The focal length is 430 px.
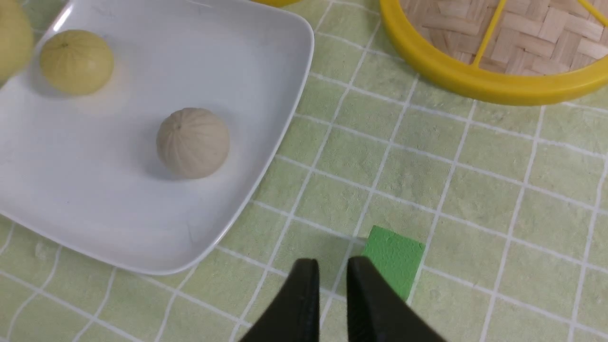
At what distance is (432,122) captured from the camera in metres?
0.331

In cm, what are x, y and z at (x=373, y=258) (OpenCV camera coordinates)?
(3.6, 4.8, 26.1)

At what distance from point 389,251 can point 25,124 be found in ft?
1.044

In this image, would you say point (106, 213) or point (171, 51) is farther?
point (171, 51)

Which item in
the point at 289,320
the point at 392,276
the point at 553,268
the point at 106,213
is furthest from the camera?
the point at 106,213

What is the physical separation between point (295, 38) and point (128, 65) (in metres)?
0.149

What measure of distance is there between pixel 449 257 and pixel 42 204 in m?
0.305

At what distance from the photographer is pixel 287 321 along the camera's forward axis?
0.272 ft

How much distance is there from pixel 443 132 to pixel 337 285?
0.140 m

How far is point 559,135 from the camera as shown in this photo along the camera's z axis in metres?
0.317

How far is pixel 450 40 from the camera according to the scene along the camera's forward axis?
0.338 m

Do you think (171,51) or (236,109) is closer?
(236,109)

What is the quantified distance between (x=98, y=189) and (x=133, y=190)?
0.095 feet

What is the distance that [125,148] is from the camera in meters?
0.346

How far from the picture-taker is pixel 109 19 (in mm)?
393

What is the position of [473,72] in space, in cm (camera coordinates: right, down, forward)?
(12.2, -8.1, 32.8)

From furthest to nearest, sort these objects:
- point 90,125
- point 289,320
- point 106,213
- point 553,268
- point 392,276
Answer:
point 90,125 > point 106,213 > point 553,268 > point 392,276 > point 289,320

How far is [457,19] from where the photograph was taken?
34.0 centimetres

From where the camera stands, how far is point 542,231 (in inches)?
11.49

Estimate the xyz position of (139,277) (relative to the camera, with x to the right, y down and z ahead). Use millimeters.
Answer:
(-122, 70, 305)

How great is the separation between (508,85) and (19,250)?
385 mm

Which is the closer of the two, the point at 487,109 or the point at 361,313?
the point at 361,313

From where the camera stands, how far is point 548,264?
28.3 cm
